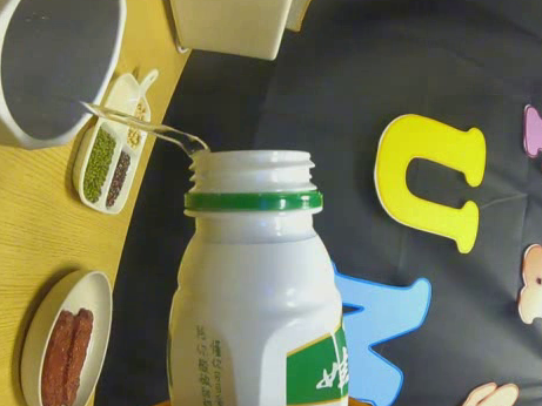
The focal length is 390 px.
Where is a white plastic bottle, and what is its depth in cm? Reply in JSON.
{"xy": [255, 310], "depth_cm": 9.1}
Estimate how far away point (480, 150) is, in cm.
86.3
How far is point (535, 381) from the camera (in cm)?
86.0
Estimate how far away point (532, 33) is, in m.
0.841
